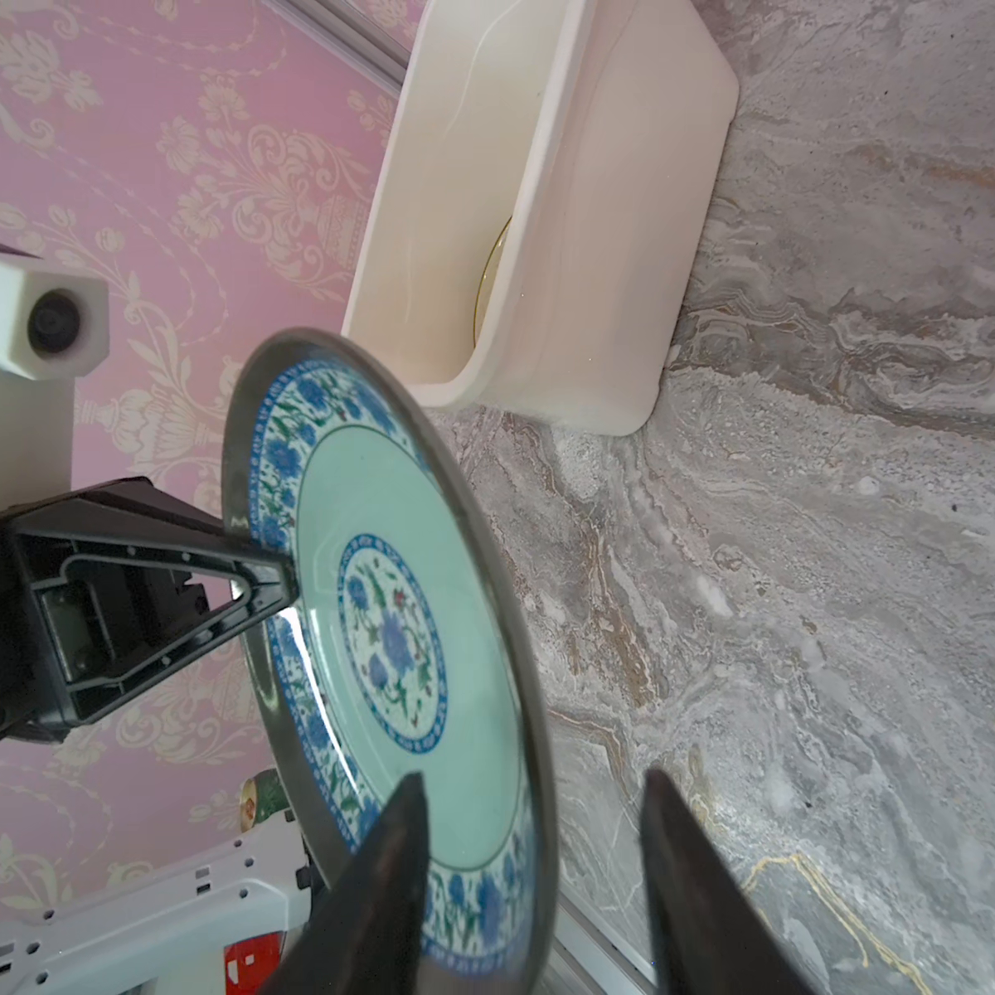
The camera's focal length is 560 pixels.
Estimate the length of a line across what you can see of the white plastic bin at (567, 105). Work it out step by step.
Actual size ≈ 26.6 cm
Edges: (385, 158), (697, 240)
Size in pixels = √((697 - 385)² + (240 - 158)²) = 323 px
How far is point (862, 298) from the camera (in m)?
0.339
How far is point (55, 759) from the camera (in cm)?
59.1
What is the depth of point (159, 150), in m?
0.583
